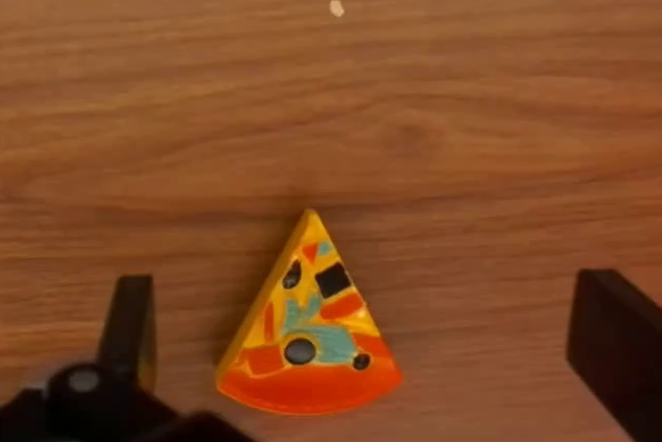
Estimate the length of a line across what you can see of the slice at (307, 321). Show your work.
True span ≈ 5.6 cm
Endpoints: (217, 370), (359, 294)
Span in the image = √((359 - 217)² + (370 - 294)²) = 161 px
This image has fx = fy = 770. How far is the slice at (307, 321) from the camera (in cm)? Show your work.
Depth = focal length · true span / span in the image = 770 · 5.6 / 161 = 26.8 cm
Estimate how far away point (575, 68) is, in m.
0.262
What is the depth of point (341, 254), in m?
0.274
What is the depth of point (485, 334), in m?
0.285
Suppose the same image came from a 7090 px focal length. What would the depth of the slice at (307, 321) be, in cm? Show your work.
Depth = focal length · true span / span in the image = 7090 · 5.6 / 161 = 246.6 cm
